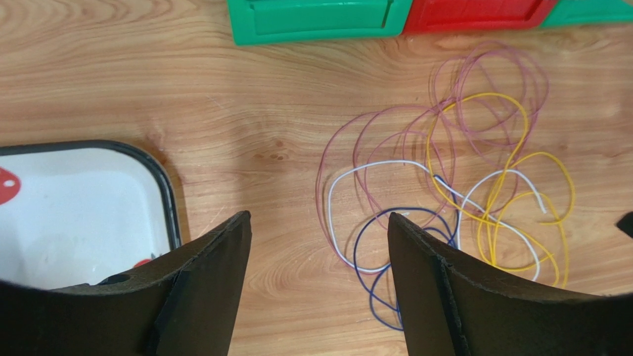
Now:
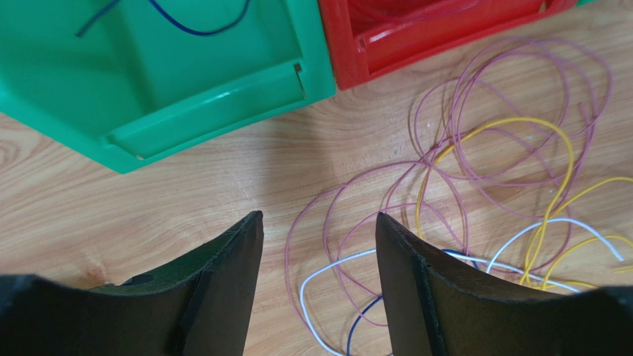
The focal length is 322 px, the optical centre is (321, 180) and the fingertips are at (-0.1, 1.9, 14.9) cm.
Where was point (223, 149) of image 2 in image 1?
[298, 60]
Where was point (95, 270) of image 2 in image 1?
[154, 135]
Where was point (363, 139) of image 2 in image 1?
[398, 83]
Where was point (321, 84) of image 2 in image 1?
[397, 19]
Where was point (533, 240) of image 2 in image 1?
[493, 188]
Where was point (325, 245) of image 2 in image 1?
[354, 159]
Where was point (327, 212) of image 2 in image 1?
[361, 131]
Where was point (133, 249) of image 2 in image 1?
[196, 124]
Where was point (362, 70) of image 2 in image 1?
[424, 20]
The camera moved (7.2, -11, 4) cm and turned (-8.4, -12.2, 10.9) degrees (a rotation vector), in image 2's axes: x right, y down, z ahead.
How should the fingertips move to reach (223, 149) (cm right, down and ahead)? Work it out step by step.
In image 1: (298, 60)
Lens distortion: small
Without the rotation = (298, 60) rotated by (8.4, 12.2, -10.9) degrees = (339, 3)
Disparity in y = 3 - 149 = -146 px
Pixels from centre = 3 - 180 = -177 px
Depth = (focal length * move down - pixels from centre * move ahead) / disparity = (322 * (-11) - (-177) * 4) / (-146) = (-3542 - (-708)) / (-146) = -2834 / (-146) = 19.4 cm
Right of the camera = (x - centre x) * depth / focal length = (223 - 321) * 19.4 / 322 = -5.9 cm
Down from the camera = (y - centre y) * depth / focal length = (149 - 180) * 19.4 / 322 = -1.9 cm
From the fingertips = (right, down, depth) - fingertips = (-5.9, -1.9, 19.4) - (-0.1, 1.9, 14.9) = (-5.8, -3.8, 4.5) cm
Between the fingers? no
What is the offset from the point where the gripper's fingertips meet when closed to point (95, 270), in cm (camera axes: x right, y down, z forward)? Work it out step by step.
In image 1: (154, 135)
Lens distortion: small
Without the rotation = (154, 135) rotated by (8.4, 12.2, -10.9) degrees = (221, 116)
Disparity in y = 116 - 270 = -154 px
Pixels from centre = 116 - 180 = -64 px
Depth = (focal length * move down - pixels from centre * move ahead) / disparity = (322 * (-11) - (-64) * 4) / (-154) = (-3542 - (-256)) / (-154) = -3286 / (-154) = 21.3 cm
Right of the camera ~ -15.1 cm
Down from the camera ~ 6.0 cm
From the fingertips = (right, down, depth) - fingertips = (-15.1, 6.0, 21.3) - (-0.1, 1.9, 14.9) = (-15.0, 4.1, 6.4) cm
Between the fingers? no
